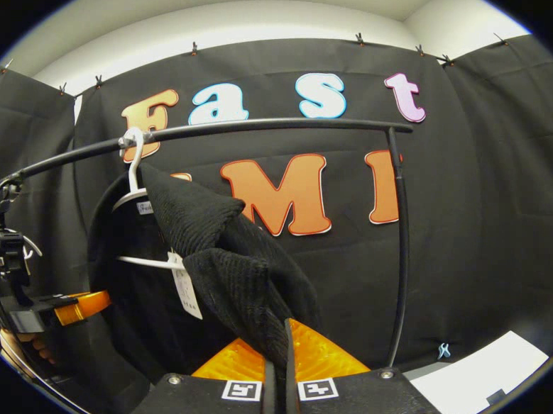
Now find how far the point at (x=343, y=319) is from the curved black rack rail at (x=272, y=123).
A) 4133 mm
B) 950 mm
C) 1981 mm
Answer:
B
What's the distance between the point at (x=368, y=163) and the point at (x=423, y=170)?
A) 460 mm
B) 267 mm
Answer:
B
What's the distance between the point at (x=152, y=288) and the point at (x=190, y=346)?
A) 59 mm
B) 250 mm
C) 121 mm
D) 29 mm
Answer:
C
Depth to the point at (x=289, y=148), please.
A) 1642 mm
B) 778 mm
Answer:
B
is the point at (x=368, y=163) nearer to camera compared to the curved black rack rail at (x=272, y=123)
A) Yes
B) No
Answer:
B
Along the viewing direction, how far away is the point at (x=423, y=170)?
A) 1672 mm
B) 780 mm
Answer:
B
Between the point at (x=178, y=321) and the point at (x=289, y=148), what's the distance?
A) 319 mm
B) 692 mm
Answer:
B
